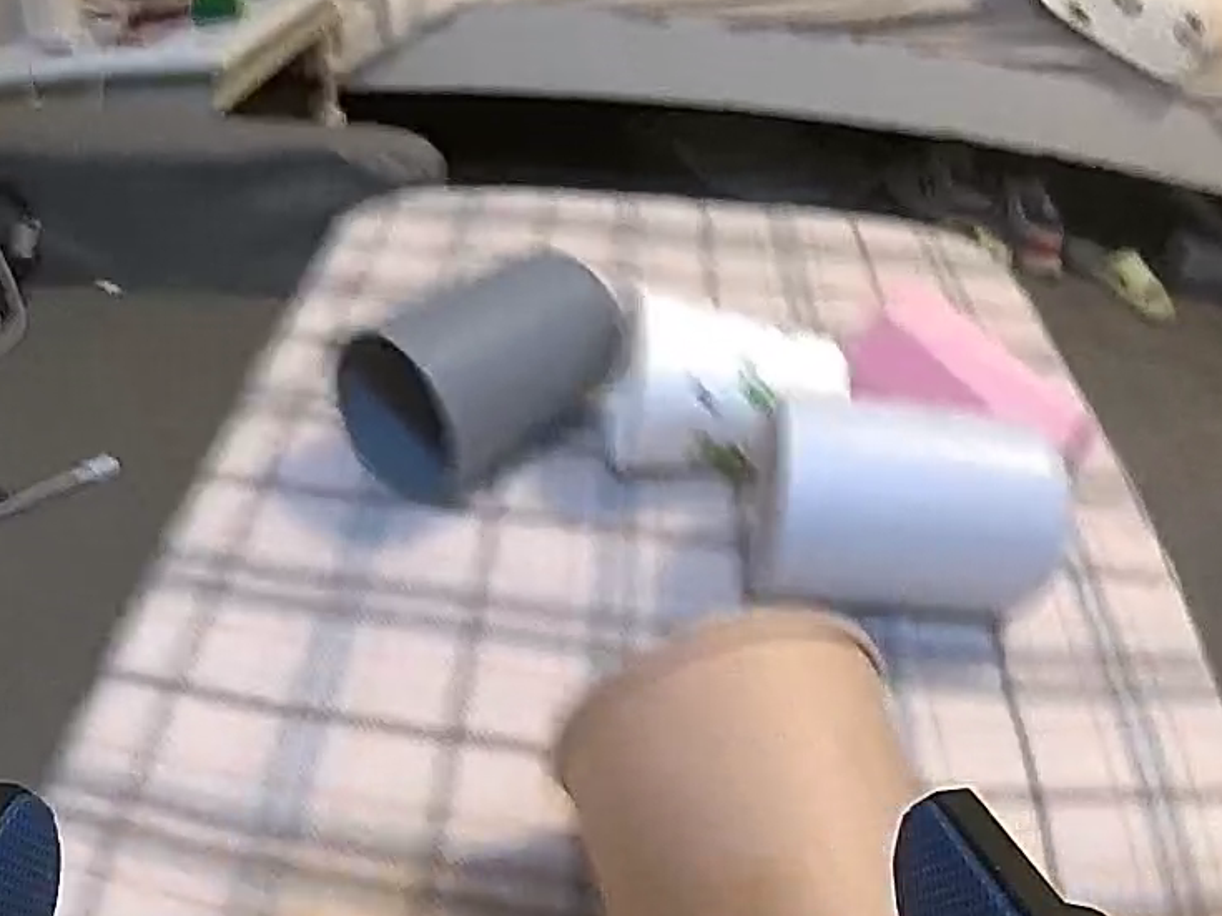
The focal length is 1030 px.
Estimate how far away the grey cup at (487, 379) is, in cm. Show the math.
Actual size ≈ 6.5 cm
Edge pixels: (442, 291), (523, 447)
Apparent size = sqrt((523 - 442)^2 + (447 - 291)^2) = 176 px
Depth = focal length * actual size / apparent size = 1030 * 6.5 / 176 = 38.0 cm
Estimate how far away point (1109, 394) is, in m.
1.301
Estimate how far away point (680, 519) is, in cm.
37.8
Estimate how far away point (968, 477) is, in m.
0.296
